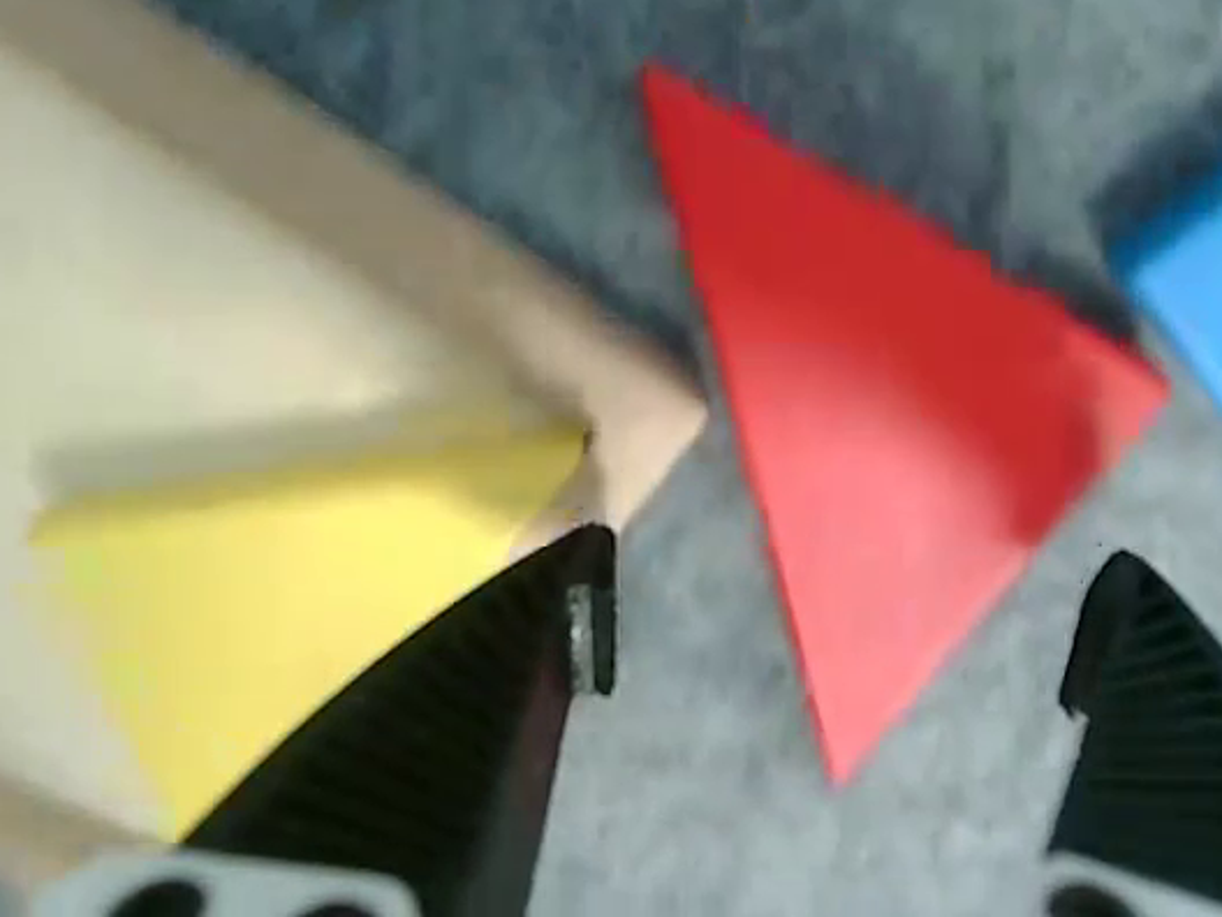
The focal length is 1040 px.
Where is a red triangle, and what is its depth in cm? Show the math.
Pixel: (892, 420)
Edge pixels: (736, 426), (1090, 325)
Size in the image = √((1090 - 736)² + (426 - 325)²) = 368 px
True size ≈ 4.1 cm
Distance from the camera = focal length × true size / size in the image = 1040 × 4.1 / 368 = 11.6 cm
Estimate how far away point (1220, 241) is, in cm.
11.1
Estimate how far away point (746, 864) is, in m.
0.159
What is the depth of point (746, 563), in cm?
13.9
